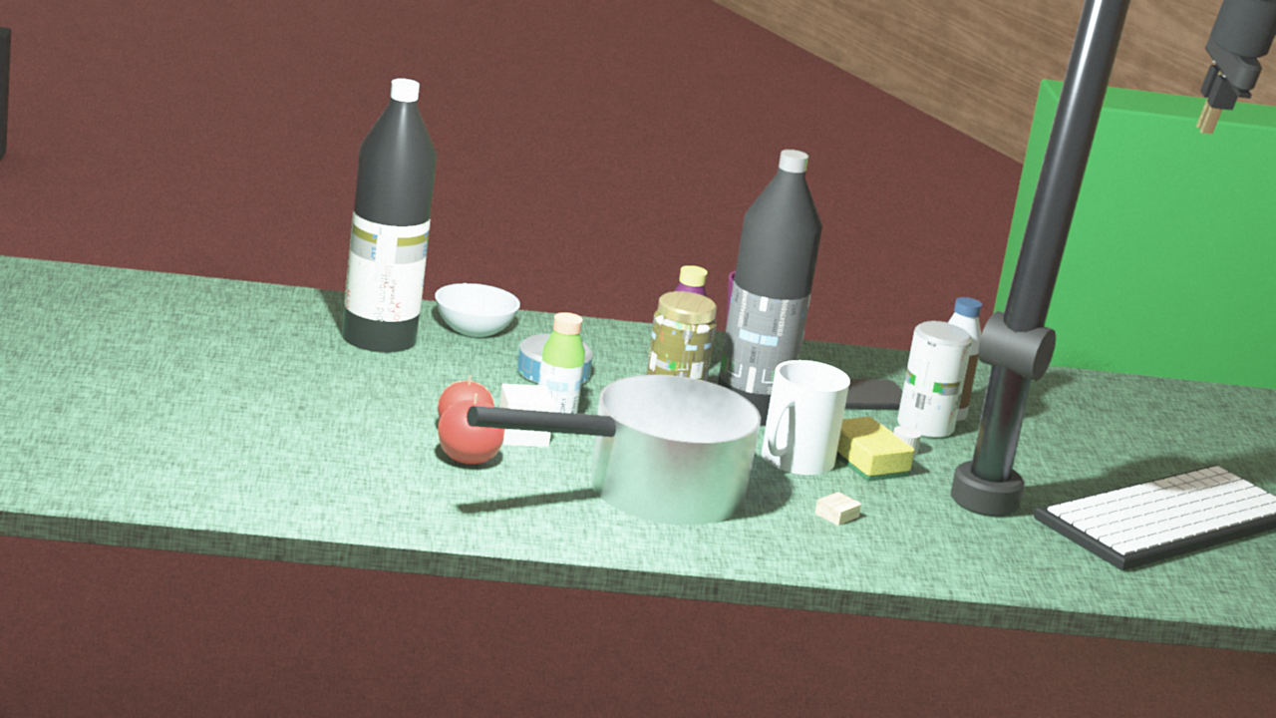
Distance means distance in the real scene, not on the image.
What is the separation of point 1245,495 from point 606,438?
0.75 meters

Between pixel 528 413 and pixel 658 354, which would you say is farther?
pixel 658 354

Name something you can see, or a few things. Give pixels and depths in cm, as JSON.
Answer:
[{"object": "bottle", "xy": [563, 363], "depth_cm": 268.8}, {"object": "bowl", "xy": [477, 308], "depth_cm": 298.2}]

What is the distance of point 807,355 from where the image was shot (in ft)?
9.92

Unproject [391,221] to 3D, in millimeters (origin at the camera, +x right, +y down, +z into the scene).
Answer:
(-279, -155, 2790)

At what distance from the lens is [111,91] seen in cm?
566.4

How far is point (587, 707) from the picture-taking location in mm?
3421

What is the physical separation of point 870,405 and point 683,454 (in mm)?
444

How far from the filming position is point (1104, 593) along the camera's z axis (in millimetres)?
2528

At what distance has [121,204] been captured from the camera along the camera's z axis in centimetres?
499.1

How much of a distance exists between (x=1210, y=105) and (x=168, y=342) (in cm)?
125.0

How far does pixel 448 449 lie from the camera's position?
8.483 feet

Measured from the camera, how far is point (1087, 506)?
2682 mm

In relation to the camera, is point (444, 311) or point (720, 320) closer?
point (444, 311)

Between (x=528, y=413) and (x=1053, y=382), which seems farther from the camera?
(x=1053, y=382)

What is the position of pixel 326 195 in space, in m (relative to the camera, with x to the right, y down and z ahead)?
(-0.657, -0.344, 5.207)

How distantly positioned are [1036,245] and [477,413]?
61.6cm

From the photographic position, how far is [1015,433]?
2645 mm
